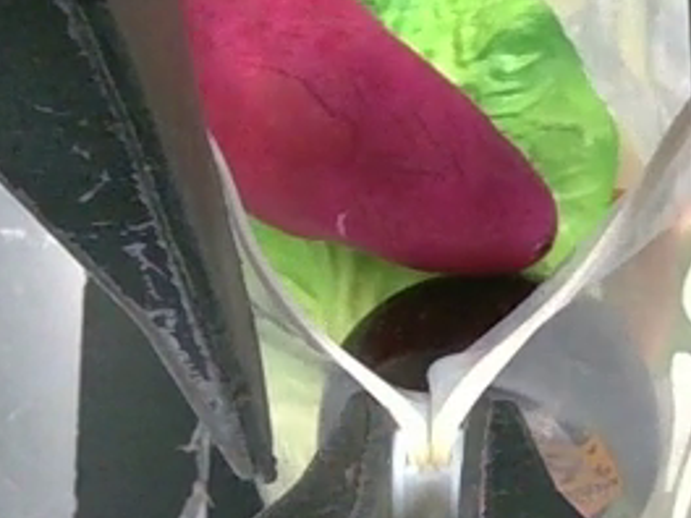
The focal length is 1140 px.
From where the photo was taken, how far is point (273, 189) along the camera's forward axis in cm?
20.2

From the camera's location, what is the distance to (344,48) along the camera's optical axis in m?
0.202

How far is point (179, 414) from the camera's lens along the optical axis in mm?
483

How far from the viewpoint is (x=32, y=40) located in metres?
0.089

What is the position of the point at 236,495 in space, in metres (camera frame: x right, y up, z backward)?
(-0.043, -0.098, -0.479)

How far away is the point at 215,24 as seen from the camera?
0.206 meters

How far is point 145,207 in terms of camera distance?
0.111 m

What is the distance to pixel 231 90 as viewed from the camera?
20.3 cm

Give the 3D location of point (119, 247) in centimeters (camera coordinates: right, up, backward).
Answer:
(-2.2, 0.1, -11.5)

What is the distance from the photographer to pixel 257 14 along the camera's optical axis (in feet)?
0.672

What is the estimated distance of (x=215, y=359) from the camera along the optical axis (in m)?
0.131

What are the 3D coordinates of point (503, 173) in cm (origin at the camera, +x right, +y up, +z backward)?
(2.8, 1.5, -19.8)
